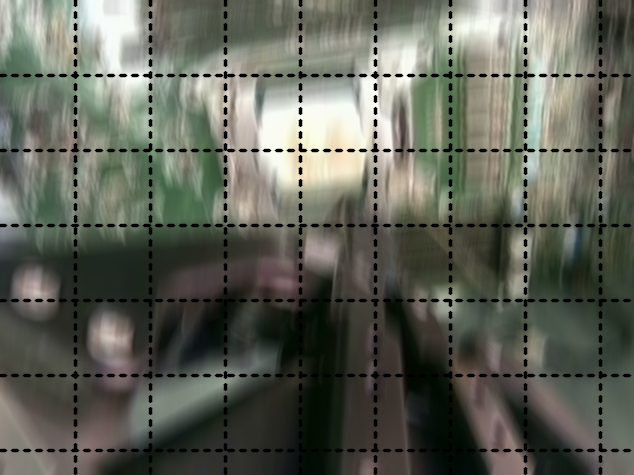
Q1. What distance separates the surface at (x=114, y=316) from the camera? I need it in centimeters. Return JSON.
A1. {"estimate_cm": 7.2}

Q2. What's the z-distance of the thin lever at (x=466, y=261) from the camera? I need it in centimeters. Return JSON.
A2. {"estimate_cm": 25.0}

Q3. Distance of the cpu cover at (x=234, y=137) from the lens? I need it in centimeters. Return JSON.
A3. {"estimate_cm": 22.2}

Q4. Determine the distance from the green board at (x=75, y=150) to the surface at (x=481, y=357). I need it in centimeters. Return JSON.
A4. {"estimate_cm": 19.6}

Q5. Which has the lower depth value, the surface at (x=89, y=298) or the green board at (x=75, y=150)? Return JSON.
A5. {"estimate": "surface at (x=89, y=298)"}

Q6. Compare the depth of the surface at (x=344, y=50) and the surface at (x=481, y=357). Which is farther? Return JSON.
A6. {"estimate": "surface at (x=344, y=50)"}

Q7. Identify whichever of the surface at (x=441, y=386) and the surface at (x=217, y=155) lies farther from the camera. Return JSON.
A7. {"estimate": "surface at (x=217, y=155)"}

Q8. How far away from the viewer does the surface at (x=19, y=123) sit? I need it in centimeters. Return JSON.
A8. {"estimate_cm": 22.6}

